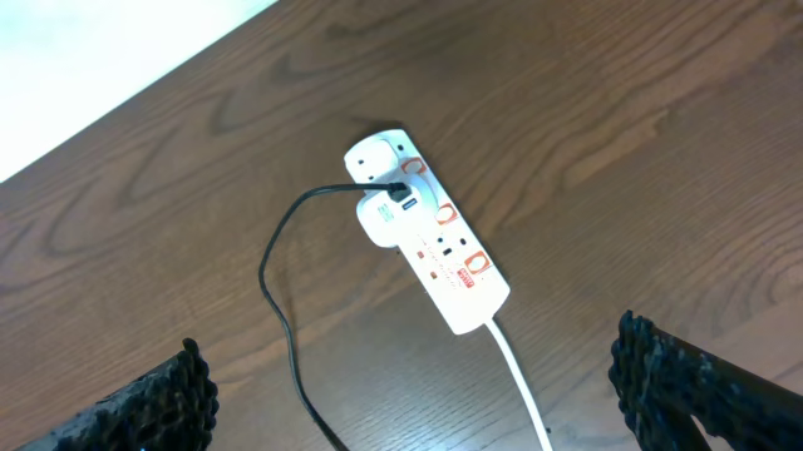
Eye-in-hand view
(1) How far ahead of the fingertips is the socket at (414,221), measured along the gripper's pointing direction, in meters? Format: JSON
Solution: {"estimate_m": 0.25}
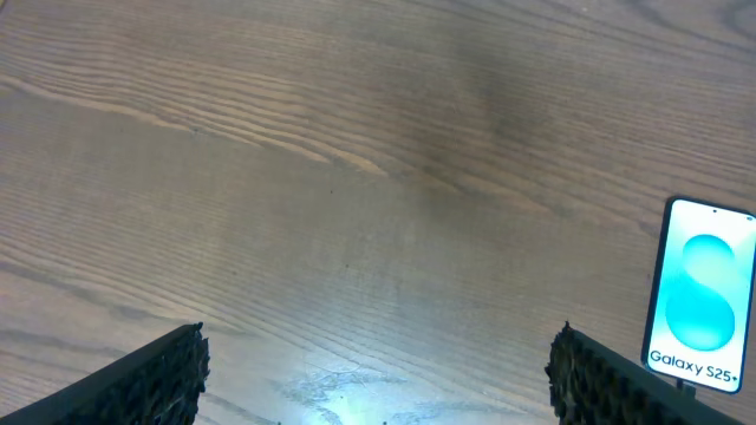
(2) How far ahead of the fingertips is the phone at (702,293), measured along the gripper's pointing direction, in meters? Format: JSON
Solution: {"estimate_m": 0.20}
